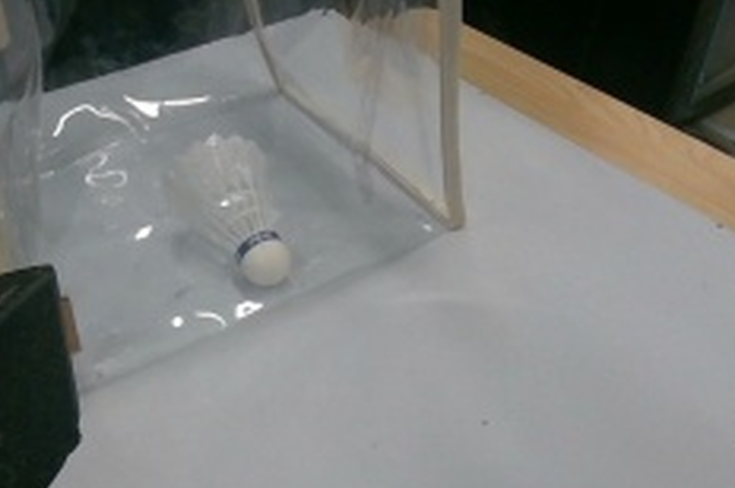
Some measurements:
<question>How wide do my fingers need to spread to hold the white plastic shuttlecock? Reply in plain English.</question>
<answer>For the white plastic shuttlecock, the width is 46 mm.</answer>
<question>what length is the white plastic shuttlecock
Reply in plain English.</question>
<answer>The longest visible dimension of the white plastic shuttlecock is 74 mm.</answer>
